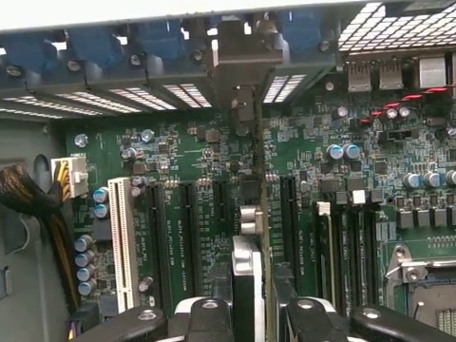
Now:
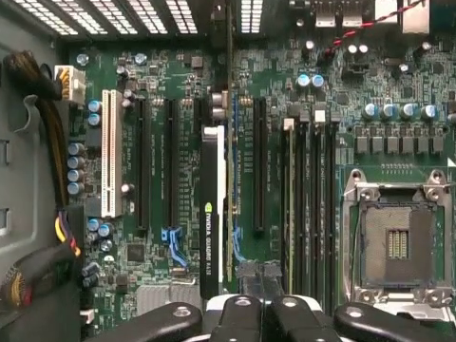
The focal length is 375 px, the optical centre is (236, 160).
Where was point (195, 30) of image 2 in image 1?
[208, 105]
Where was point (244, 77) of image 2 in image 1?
[267, 149]
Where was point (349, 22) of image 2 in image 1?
[387, 83]
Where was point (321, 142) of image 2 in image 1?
[359, 219]
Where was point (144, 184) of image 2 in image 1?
[164, 277]
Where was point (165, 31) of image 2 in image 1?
[174, 108]
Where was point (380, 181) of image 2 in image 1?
[427, 258]
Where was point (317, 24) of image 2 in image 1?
[350, 88]
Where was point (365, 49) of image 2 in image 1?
[405, 113]
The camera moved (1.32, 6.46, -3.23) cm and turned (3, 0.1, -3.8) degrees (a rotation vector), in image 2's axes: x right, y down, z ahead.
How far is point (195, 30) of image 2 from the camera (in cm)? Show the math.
Match in image 1: (208, 105)
Lens distortion: small
With the camera's turn undone = (208, 105) rotated by (-3, -0.1, 3.8) degrees = (211, 123)
Disparity in y = 123 - 30 = 93 px
Pixels from centre = 123 - 160 = -37 px
Depth = (focal length * move down - pixels from centre * move ahead) / disparity = (375 * 6.46 - (-37) * (-3.23)) / 93 = (2422.5 - 119.51) / 93 = 2302.99 / 93 = 24.8 cm
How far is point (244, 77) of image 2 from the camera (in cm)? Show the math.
Match in image 1: (267, 149)
Lens distortion: small
With the camera's turn undone = (267, 149) rotated by (-3, -0.1, 3.8) degrees = (266, 171)
Disparity in y = 171 - 77 = 94 px
Pixels from centre = 171 - 160 = 11 px
Depth = (focal length * move down - pixels from centre * move ahead) / disparity = (375 * 6.46 - 11 * (-3.23)) / 94 = (2422.5 - (-35.53)) / 94 = 2458.03 / 94 = 26.1 cm
